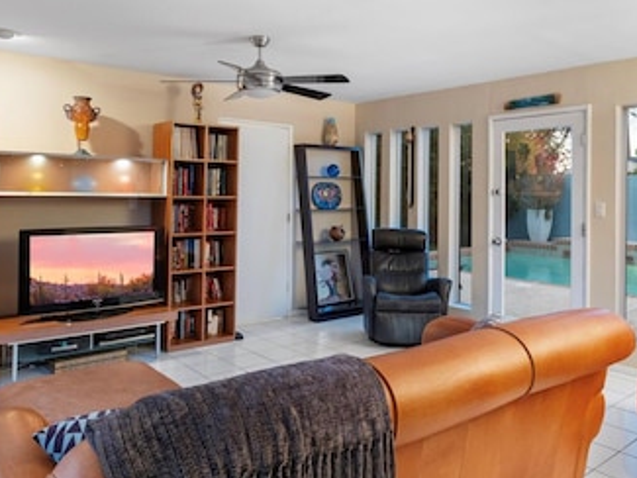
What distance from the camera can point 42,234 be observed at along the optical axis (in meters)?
4.23

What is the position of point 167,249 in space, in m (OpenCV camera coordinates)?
(-1.29, 0.07, 4.90)

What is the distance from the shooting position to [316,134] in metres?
6.26

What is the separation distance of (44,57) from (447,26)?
319cm

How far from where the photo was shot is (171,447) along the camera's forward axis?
1164 millimetres

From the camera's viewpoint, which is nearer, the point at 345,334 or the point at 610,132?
the point at 610,132

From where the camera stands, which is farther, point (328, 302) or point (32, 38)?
point (328, 302)

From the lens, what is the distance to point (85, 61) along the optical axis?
4.62 meters

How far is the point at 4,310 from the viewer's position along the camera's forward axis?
14.6 ft

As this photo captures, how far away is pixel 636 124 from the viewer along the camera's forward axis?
14.3 feet

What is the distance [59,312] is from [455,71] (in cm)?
375

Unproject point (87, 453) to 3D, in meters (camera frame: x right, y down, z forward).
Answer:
(-0.43, 0.40, 1.11)

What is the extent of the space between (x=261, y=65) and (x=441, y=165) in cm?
263

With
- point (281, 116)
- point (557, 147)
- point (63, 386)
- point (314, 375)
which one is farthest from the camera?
point (281, 116)

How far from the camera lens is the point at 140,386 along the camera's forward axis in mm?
2530

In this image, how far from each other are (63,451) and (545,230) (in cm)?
452

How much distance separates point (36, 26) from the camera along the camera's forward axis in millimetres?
3625

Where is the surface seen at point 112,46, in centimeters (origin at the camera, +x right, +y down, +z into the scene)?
(-152, -144, 409)

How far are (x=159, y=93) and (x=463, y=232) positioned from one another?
128 inches

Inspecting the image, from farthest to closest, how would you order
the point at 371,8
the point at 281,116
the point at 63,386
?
the point at 281,116 → the point at 371,8 → the point at 63,386

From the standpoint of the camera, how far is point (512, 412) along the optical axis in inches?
75.6

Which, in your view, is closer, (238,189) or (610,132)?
(610,132)

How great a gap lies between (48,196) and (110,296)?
0.95 m
